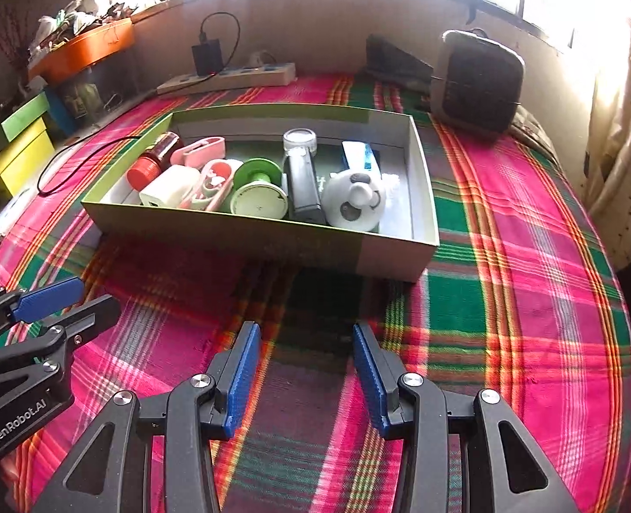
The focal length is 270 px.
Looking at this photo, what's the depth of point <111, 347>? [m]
0.116 metres.
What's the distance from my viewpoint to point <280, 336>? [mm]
127 millimetres.
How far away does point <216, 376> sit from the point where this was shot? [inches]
3.1 inches.
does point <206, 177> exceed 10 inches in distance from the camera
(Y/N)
N.
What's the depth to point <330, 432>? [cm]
9.9 centimetres.
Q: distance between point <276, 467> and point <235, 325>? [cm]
7.3 centimetres.
